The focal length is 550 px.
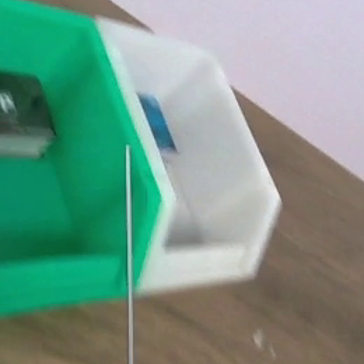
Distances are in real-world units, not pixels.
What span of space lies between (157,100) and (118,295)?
0.679 ft

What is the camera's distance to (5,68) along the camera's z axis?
0.370 metres

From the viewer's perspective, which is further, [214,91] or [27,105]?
[214,91]

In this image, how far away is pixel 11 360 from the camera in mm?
298

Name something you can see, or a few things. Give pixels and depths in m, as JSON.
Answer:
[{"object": "white bin", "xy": [214, 251], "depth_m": 0.387}]

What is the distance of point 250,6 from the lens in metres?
0.554

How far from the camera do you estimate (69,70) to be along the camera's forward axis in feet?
1.254

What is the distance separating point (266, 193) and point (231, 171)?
0.123 ft

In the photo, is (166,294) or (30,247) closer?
(30,247)

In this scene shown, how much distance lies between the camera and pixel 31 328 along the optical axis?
12.43 inches

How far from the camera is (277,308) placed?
47.9 cm

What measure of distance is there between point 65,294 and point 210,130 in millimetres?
204

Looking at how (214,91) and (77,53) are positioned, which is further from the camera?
(214,91)

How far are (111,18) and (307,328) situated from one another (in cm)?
34.3

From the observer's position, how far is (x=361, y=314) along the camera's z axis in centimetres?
55.9

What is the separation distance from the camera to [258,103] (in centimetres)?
64.1

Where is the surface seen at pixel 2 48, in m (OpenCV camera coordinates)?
(-0.118, -0.088, 0.356)

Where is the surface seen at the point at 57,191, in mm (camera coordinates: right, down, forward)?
(-87, 6, 379)
